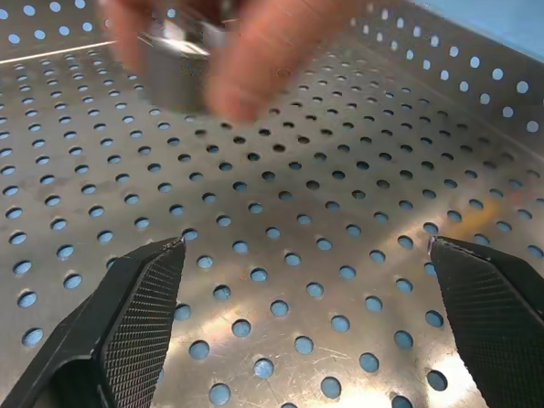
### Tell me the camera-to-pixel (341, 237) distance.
About 16.6 cm.

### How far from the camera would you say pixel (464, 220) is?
Close to 17.8 cm.

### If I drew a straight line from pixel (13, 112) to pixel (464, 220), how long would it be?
Straight line: 25.1 cm.

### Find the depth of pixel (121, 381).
That's 6.1 cm.

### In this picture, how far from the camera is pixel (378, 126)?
Its depth is about 22.2 cm.

